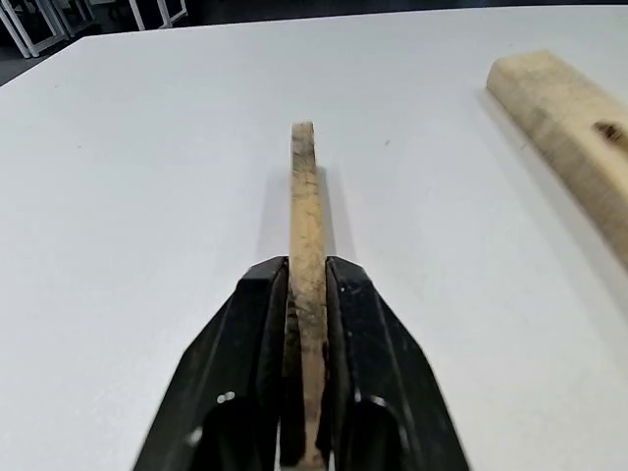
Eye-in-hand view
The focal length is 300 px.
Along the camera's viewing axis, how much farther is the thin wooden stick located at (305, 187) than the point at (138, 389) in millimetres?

About 23 mm

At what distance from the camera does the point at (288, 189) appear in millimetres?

About 152 mm

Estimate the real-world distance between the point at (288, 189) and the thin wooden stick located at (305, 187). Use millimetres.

About 37 mm

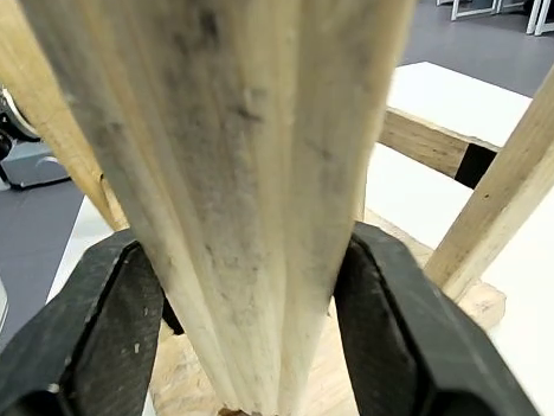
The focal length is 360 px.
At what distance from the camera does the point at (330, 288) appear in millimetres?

About 82 mm

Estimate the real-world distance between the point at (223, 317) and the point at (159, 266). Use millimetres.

About 22 mm

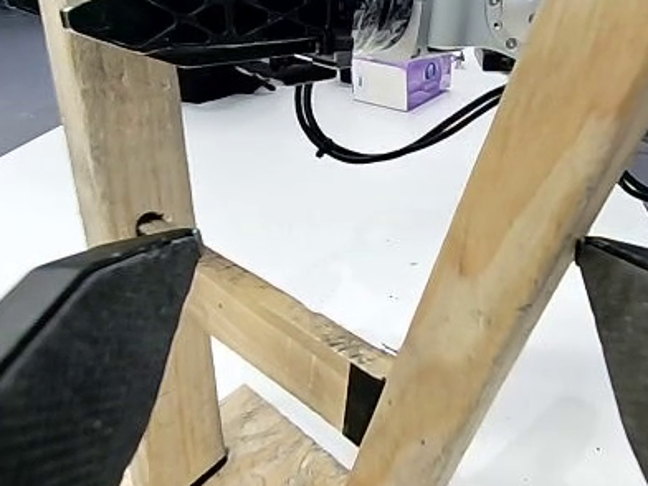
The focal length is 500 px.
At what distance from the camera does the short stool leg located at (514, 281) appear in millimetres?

About 93 mm

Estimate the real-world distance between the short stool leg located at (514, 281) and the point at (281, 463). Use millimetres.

About 207 mm

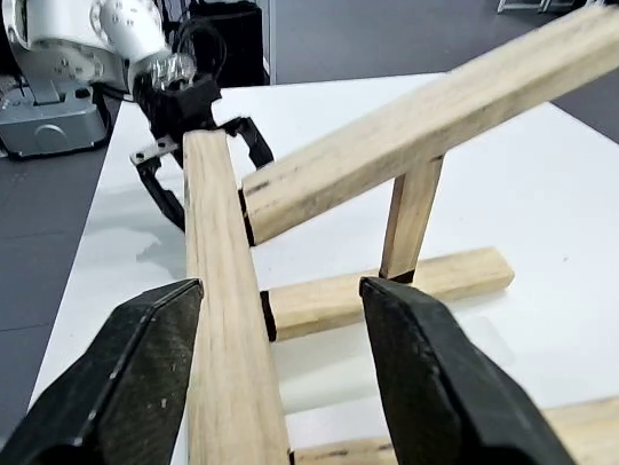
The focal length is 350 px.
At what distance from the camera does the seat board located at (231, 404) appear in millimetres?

About 98 mm

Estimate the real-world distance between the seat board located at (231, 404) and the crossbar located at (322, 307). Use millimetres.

About 161 mm

